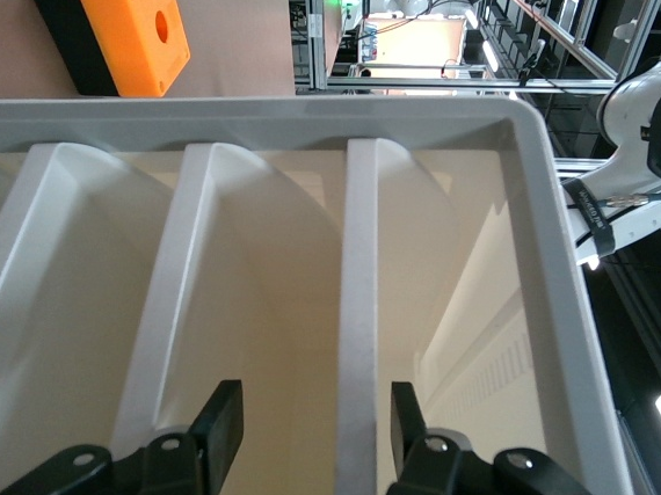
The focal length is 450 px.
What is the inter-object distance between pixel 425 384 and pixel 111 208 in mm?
299

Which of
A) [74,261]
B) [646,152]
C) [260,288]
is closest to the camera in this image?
[74,261]

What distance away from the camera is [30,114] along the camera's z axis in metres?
0.190

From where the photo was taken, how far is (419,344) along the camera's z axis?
396 millimetres

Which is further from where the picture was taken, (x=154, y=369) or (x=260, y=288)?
(x=260, y=288)

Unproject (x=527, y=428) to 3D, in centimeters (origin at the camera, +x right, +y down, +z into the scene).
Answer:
(7.3, 6.7, 16.3)

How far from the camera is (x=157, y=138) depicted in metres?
0.193

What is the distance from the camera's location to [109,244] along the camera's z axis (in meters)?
0.219

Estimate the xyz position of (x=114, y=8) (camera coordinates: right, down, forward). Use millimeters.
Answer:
(-139, -154, 291)

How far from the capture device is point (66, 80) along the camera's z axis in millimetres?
325

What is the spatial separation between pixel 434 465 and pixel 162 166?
0.168 metres

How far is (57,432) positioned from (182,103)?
0.143 meters

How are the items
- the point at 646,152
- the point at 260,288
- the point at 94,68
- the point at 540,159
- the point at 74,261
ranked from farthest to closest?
the point at 646,152 → the point at 94,68 → the point at 260,288 → the point at 74,261 → the point at 540,159

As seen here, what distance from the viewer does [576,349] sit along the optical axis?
0.430 ft

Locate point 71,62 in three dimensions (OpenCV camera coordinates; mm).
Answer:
(-183, -131, 321)

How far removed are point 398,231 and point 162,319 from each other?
0.418 ft

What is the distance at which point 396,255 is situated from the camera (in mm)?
255

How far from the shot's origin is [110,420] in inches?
8.50

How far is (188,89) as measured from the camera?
20.87 inches

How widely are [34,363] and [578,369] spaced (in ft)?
0.627

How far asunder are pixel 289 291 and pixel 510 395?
6.05 inches

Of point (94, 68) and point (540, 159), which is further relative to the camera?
point (94, 68)

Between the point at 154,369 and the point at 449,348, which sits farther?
the point at 449,348
